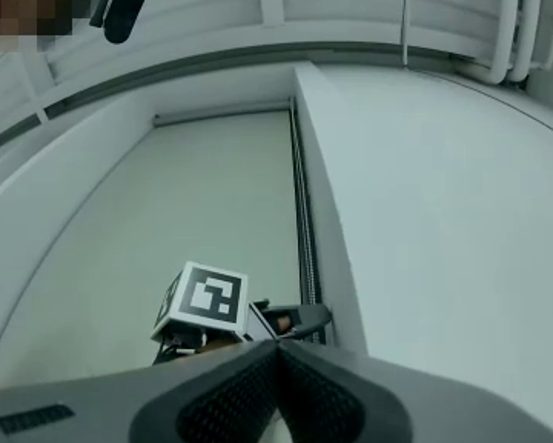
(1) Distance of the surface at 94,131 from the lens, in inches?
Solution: 30.2 inches
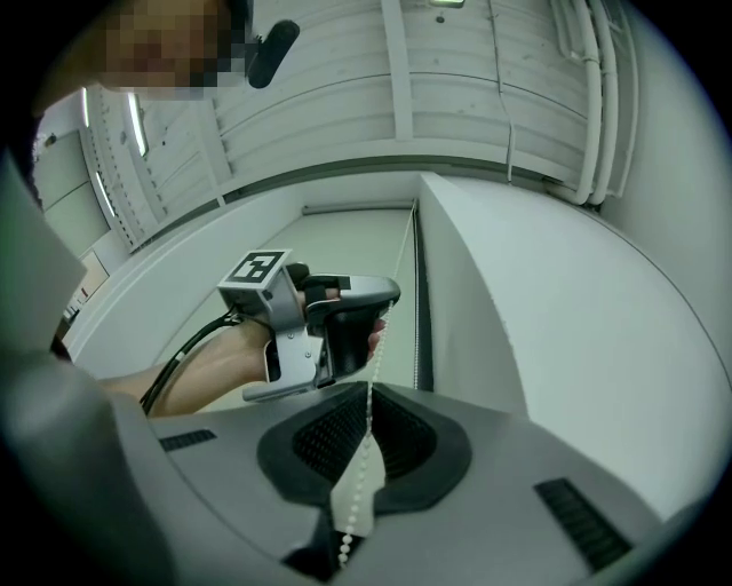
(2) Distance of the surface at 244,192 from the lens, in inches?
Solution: 54.1 inches
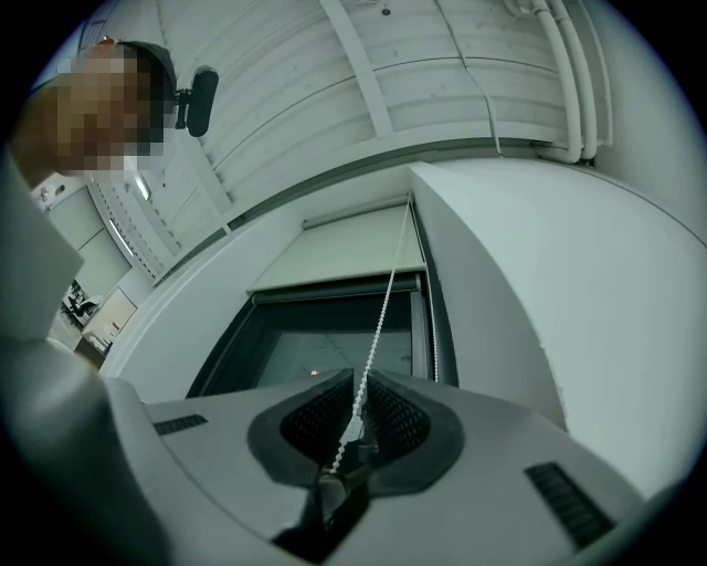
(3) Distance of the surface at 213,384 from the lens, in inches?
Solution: 18.1 inches
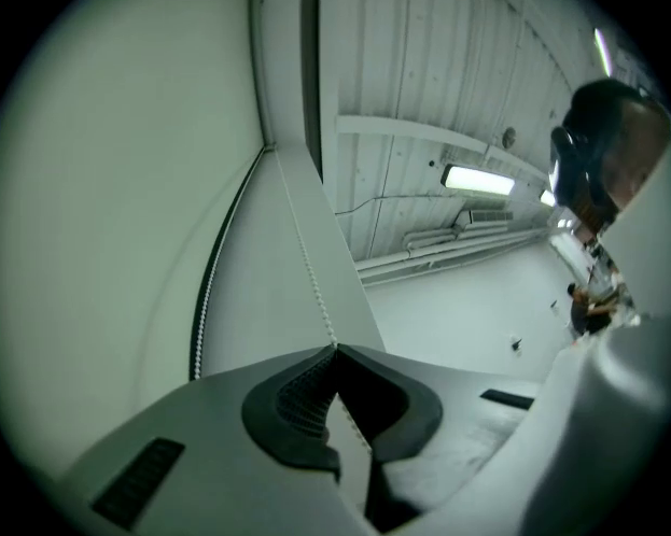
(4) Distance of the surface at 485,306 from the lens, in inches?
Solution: 76.4 inches
